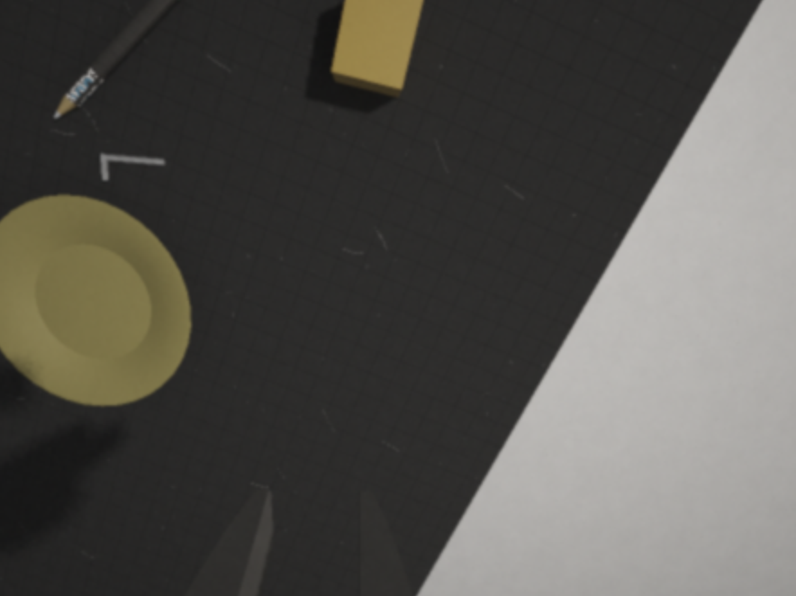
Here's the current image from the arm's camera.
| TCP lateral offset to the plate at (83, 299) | Left by 0.209 meters |
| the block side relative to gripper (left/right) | Right |
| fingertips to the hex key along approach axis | 0.292 meters |
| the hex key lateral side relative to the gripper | Left |
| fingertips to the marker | 0.359 meters |
